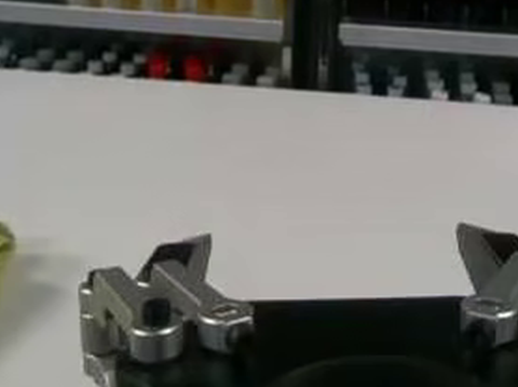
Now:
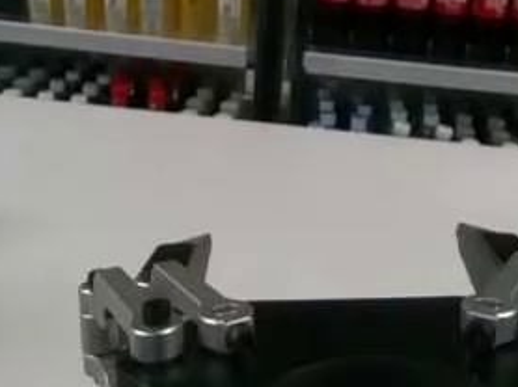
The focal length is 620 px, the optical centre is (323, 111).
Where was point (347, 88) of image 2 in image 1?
[382, 59]
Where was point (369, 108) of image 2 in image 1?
[405, 79]
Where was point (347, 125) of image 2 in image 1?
[383, 96]
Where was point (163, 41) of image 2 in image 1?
[198, 18]
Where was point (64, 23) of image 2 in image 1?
[100, 4]
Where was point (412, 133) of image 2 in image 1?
[449, 101]
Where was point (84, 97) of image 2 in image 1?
[122, 76]
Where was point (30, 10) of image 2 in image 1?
out of view
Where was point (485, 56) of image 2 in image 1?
out of view
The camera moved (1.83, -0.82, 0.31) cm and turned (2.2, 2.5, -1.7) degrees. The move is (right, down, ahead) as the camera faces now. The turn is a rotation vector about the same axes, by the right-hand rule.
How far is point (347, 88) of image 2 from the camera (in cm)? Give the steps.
Same point in image 1: (382, 59)
Lens distortion: small
Without the rotation = (382, 59) rotated by (-2.2, -2.5, 1.7) degrees = (356, 84)
Shift in x = 356 - 347 = 9 px, too small to triangulate
Depth by eye ≈ 135.3 cm
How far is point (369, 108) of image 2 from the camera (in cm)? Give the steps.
Same point in image 1: (405, 79)
Lens distortion: small
Without the rotation = (405, 79) rotated by (-2.2, -2.5, 1.7) degrees = (378, 105)
Shift in x = 378 - 369 = 9 px, too small to triangulate
Depth by eye ≈ 130.4 cm
